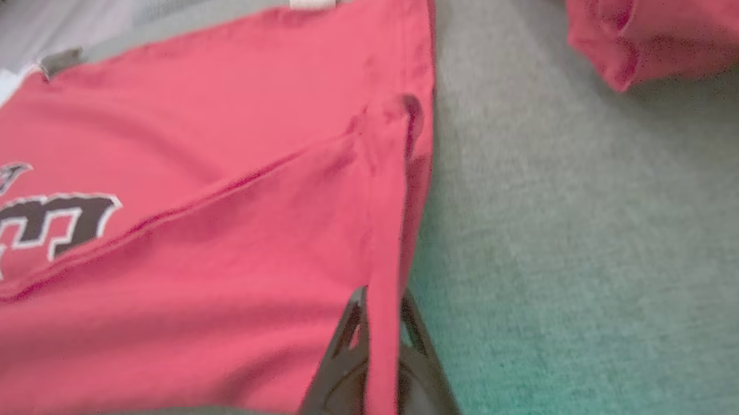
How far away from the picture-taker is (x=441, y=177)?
0.487 feet

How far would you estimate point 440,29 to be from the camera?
0.206 m

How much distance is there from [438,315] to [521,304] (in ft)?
0.081

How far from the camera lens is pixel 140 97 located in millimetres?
227

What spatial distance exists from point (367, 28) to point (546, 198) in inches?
5.12

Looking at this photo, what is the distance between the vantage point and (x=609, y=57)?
5.69 inches

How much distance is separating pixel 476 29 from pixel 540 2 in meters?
0.034

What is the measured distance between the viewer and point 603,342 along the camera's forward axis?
0.103 metres

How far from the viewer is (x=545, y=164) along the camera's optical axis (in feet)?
0.465

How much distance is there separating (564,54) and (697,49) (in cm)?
5.1

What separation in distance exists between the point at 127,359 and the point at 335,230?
83 millimetres

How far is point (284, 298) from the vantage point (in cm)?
12.0

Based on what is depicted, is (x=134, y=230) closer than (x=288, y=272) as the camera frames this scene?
No

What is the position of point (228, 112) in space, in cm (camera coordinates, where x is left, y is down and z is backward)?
(6.8, -4.5, -19.9)

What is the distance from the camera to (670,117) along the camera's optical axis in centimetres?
14.2

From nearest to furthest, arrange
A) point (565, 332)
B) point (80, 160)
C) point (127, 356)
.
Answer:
point (565, 332) → point (127, 356) → point (80, 160)

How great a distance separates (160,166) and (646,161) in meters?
0.196

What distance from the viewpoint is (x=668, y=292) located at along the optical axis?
10.7cm

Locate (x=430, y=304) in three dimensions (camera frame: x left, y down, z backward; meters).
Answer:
(-0.019, 0.030, -0.119)

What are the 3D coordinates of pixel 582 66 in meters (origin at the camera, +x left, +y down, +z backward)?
(-0.087, -0.057, -0.168)

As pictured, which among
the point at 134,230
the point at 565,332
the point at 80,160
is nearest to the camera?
the point at 565,332

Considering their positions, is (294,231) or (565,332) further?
(294,231)
